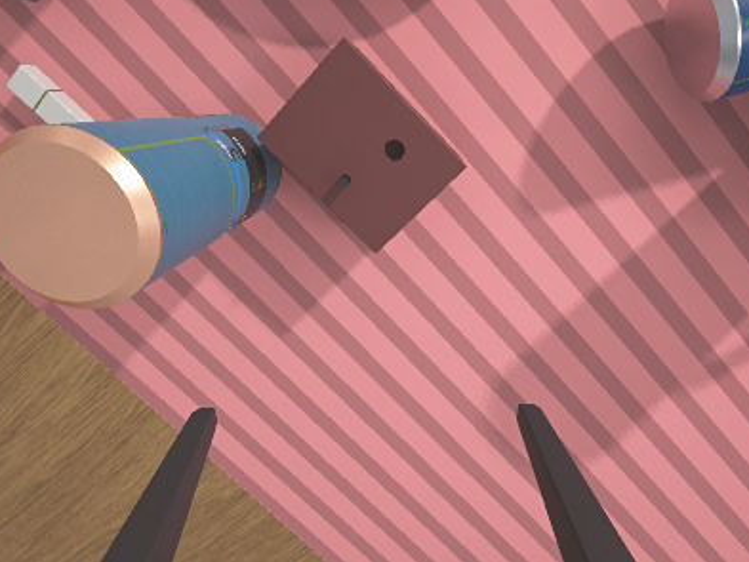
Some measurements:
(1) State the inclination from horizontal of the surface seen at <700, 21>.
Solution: Approximately 90°.
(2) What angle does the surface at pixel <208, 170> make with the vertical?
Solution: Approximately 0°.
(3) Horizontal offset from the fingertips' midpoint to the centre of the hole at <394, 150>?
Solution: Approximately 4.2 cm.
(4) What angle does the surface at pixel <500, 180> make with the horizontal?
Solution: Approximately 0°.
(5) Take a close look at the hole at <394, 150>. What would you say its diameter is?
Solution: Approximately 0.9 cm.
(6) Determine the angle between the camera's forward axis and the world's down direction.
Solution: Approximately 21°.
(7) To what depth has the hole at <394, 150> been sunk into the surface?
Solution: Approximately 0.8 cm.
